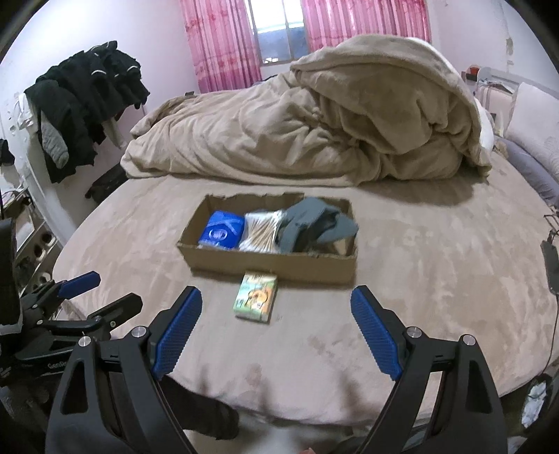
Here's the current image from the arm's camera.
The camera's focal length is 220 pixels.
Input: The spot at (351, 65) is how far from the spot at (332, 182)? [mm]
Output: 267 millimetres
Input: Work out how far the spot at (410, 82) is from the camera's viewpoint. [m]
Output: 0.247 metres
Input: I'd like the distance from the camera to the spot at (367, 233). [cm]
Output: 35.8 centimetres
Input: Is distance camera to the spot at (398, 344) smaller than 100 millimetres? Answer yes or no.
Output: Yes
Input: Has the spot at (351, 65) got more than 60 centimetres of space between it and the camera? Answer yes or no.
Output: No
